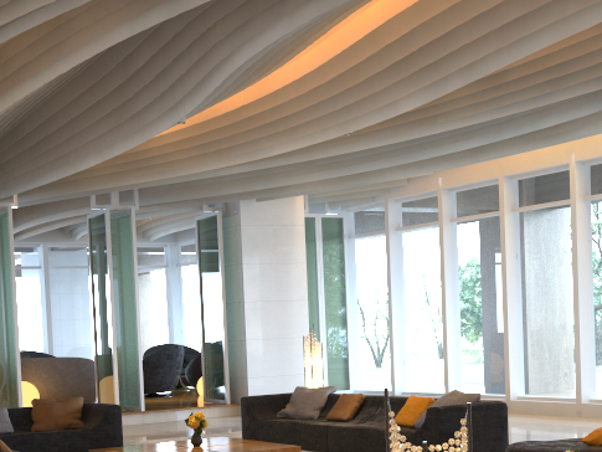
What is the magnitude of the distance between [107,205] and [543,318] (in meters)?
6.86

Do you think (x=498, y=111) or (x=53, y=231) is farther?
(x=53, y=231)

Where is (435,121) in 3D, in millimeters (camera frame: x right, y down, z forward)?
(1475, -1137, 12558)

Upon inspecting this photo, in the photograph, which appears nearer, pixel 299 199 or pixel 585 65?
pixel 585 65

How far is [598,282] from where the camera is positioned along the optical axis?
50.1 feet

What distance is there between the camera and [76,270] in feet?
80.6

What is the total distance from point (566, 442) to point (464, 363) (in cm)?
813

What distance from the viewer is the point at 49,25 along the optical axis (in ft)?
28.5

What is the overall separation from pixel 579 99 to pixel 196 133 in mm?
4579

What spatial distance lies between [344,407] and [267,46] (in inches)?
197

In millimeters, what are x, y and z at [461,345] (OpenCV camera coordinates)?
(2546, 1901, 17543)

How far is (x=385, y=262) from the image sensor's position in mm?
19231

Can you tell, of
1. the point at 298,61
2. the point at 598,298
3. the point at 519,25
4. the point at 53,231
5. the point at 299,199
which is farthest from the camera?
the point at 53,231

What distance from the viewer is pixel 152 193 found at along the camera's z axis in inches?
697

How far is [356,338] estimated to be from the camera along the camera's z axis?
19.9 metres

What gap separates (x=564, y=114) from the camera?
12358mm

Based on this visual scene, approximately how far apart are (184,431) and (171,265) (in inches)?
413

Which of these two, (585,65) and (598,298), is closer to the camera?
(585,65)

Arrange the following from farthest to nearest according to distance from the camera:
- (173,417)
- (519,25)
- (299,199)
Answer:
1. (299,199)
2. (173,417)
3. (519,25)

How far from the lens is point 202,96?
10.2 metres

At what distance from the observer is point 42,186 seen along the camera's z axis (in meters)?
16.4

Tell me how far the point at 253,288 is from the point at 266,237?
2.88 feet

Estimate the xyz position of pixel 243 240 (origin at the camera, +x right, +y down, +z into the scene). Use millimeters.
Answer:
(-935, 237, 18115)
